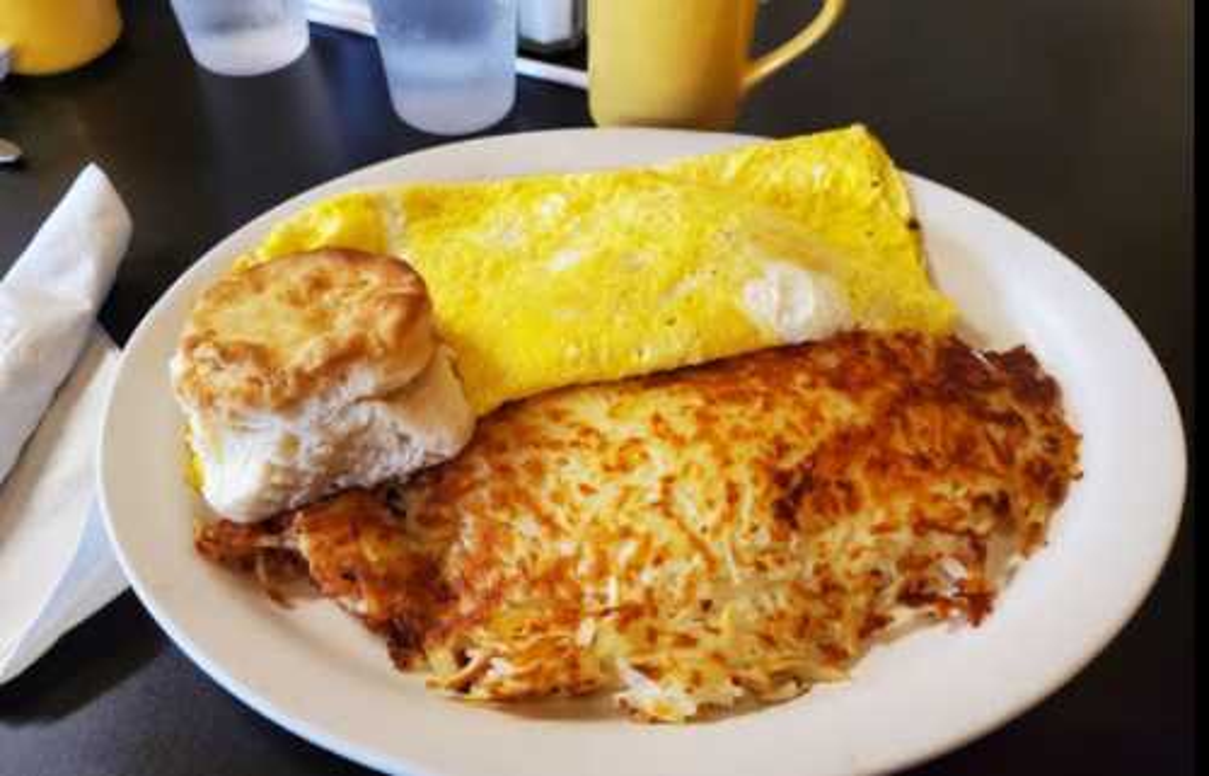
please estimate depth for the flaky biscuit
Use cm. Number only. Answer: 45.9
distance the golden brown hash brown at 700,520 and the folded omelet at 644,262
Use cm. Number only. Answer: 9.7
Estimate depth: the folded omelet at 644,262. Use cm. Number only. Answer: 51.9
